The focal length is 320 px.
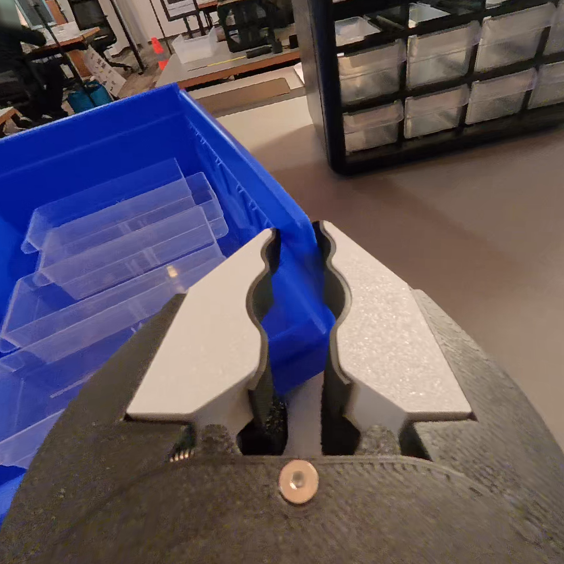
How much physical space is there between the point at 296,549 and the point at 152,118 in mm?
352

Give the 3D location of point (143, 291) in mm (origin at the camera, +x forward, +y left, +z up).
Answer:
(238, 98, -5)

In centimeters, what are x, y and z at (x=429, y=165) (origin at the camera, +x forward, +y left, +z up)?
(30.3, -14.4, 11.5)

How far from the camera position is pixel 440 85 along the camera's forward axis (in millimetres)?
268

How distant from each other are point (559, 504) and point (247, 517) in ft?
0.160

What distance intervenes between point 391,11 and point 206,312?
0.929 ft

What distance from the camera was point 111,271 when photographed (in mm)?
263

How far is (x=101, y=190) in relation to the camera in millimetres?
332

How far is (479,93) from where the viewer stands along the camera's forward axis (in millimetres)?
269

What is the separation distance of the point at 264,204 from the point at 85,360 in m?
0.160

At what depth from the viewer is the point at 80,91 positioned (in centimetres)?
352.0

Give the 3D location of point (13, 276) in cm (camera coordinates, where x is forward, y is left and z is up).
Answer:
(28.5, 22.5, 0.6)

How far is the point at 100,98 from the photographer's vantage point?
3.671 metres

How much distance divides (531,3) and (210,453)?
362 millimetres

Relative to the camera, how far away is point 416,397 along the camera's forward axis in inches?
2.63

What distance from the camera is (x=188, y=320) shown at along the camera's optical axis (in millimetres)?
88

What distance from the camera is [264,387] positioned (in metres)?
0.076
